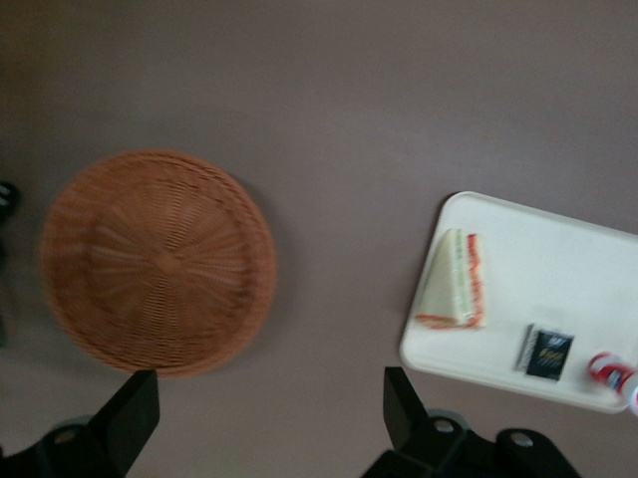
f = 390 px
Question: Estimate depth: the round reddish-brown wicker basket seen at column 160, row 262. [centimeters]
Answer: 51.9 centimetres

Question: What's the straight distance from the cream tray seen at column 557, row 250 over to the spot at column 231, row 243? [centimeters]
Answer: 46.4 centimetres

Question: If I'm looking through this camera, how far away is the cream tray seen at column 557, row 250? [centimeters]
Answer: 55.6 centimetres

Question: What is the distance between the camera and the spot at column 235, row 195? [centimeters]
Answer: 47.2 centimetres

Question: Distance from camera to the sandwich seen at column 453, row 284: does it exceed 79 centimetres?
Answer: No

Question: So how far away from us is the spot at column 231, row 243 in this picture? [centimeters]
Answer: 52.1 centimetres

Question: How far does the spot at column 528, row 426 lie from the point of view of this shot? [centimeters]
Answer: 59.9 centimetres

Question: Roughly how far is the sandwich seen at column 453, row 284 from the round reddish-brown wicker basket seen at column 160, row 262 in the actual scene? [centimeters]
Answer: 38.5 centimetres

